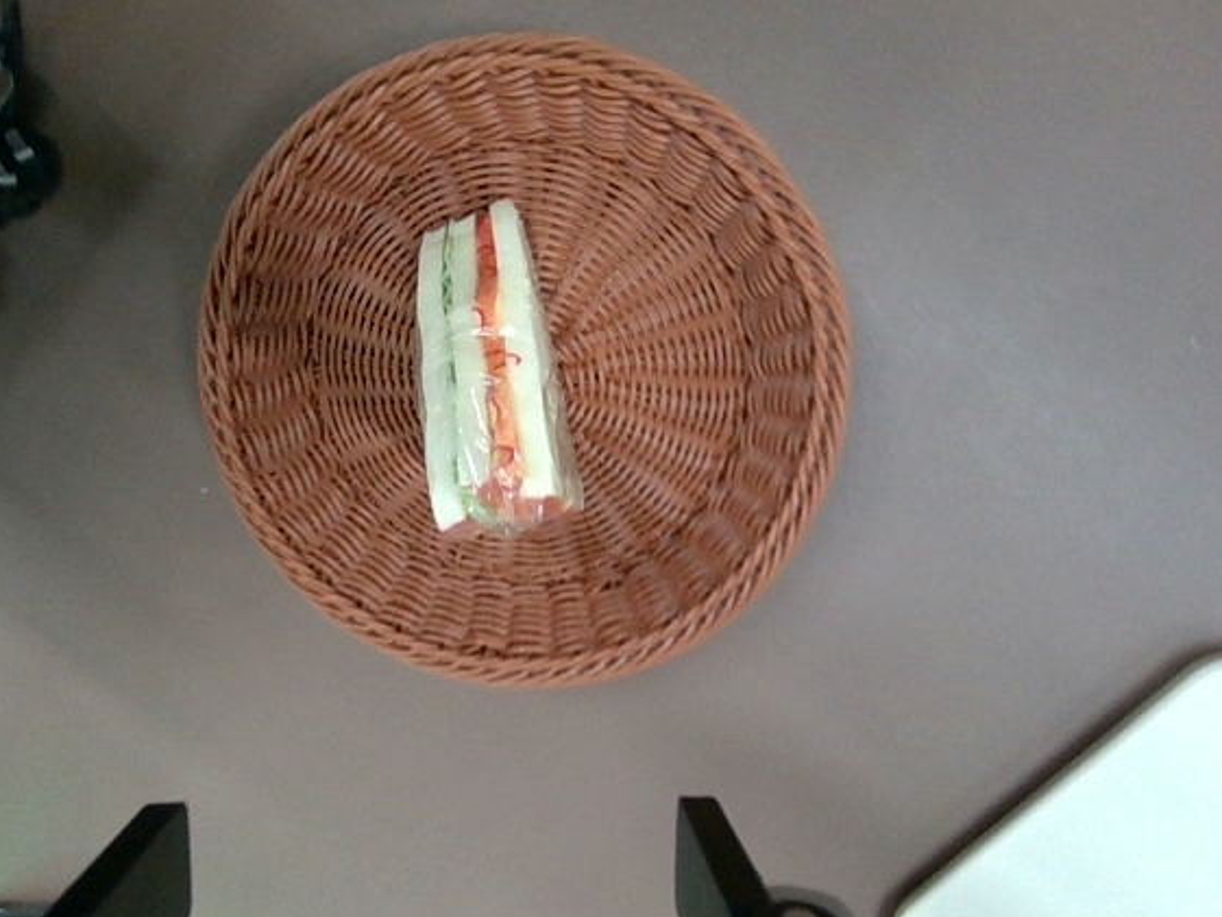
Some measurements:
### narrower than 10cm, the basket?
Nope

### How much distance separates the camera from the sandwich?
Approx. 33.0cm

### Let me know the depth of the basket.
Approx. 39.8cm

